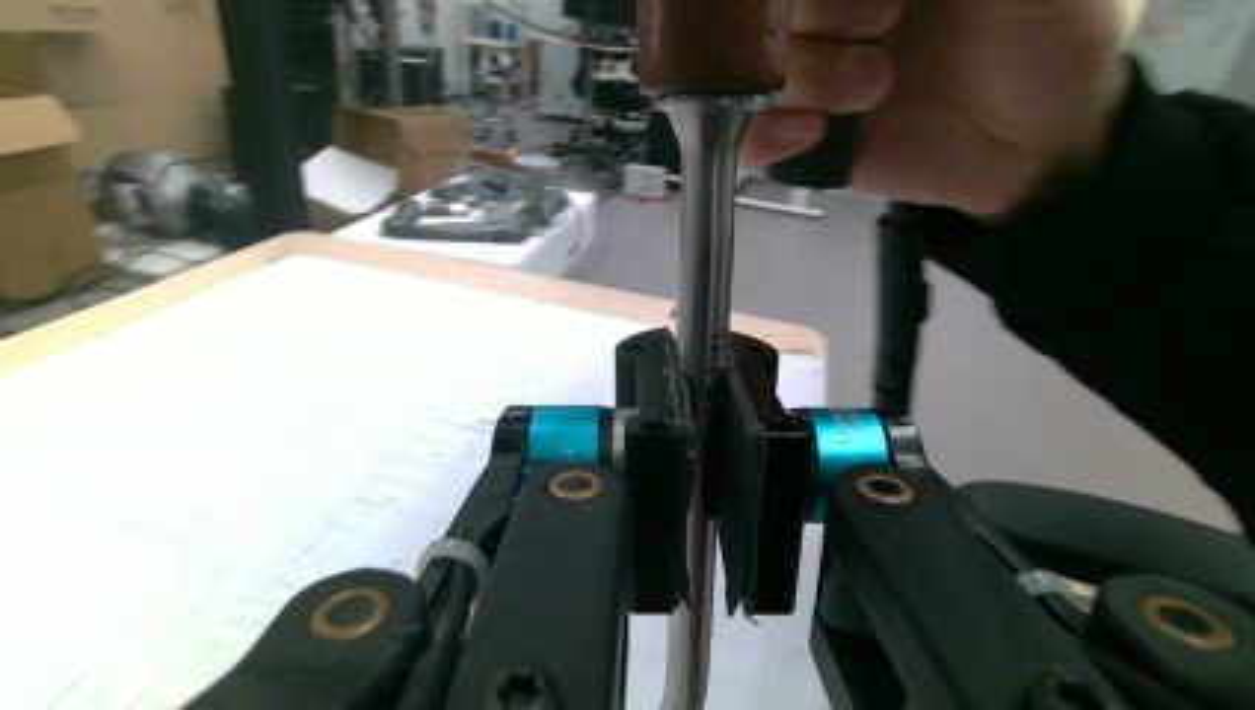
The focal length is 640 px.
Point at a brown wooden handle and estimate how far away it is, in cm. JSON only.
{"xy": [711, 45], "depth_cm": 8.0}
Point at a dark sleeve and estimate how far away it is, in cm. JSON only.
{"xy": [1126, 282], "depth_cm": 19.4}
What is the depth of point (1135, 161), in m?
0.179
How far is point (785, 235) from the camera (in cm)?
291.9
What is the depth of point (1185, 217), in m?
0.183
